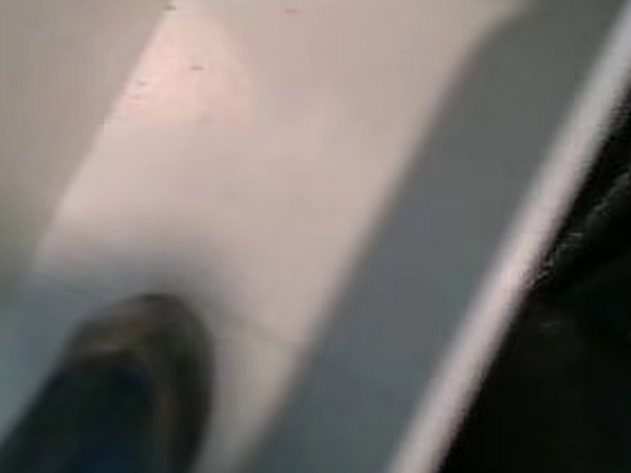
Prompt: What's the camera's distance to the spot at pixel (580, 136)?
Response: approx. 72mm

Prompt: How far into the scene is the spot at pixel (365, 356), counting from the camera?
Response: approx. 100mm

Prompt: Quick sanity check: the spot at pixel (297, 132) more than 50mm out from the camera?
Response: yes

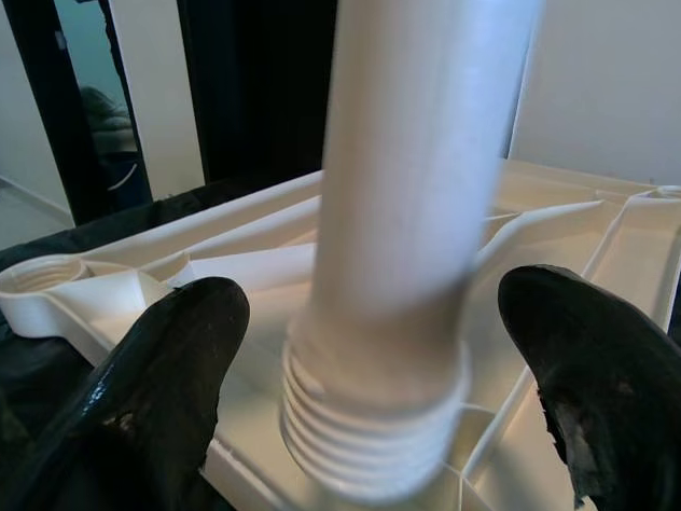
Prompt: What's the camera's distance to the spot at pixel (407, 406)?
Response: approx. 90mm

Prompt: How far into the scene is the spot at pixel (425, 266), counting from the camera?
Response: approx. 83mm

Prompt: Quick sanity check: the spot at pixel (115, 273) more than 550mm out from the camera?
Response: no

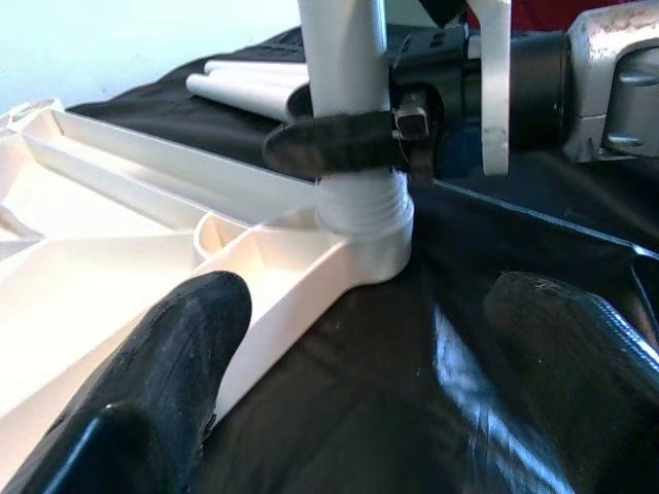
Prompt: What's the camera's distance to the spot at pixel (515, 201)?
Response: approx. 263mm

Prompt: How far into the scene is the spot at pixel (571, 55), counting from the camera?
Response: approx. 165mm

Prompt: Quick sanity check: the spot at pixel (564, 128) more than 79mm out from the camera?
Response: yes

